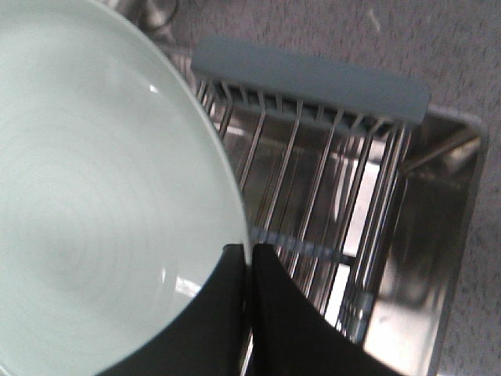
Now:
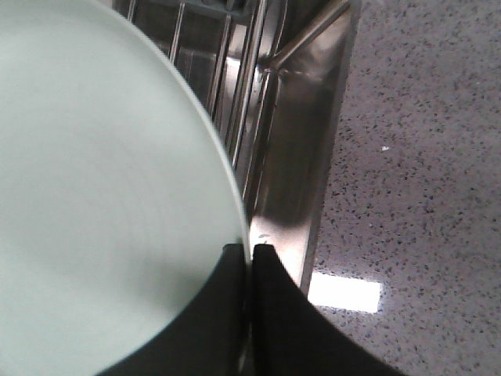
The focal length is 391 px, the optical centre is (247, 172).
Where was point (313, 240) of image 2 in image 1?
[443, 327]
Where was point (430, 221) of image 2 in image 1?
out of view
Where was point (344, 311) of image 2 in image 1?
out of view
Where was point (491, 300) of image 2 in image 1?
out of view
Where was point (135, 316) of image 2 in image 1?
hidden
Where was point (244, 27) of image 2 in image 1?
[381, 144]
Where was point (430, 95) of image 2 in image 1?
out of view
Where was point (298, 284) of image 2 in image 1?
[428, 367]
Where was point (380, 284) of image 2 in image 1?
out of view
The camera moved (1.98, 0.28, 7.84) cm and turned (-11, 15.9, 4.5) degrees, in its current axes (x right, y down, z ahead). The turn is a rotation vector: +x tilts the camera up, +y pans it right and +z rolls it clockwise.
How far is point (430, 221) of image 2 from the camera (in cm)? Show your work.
In image 1: out of view, so can't triangulate
Estimated depth ≈ 24.6 cm
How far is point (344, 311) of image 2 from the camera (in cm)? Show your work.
In image 1: out of view, so can't triangulate
Estimated depth ≈ 23.8 cm
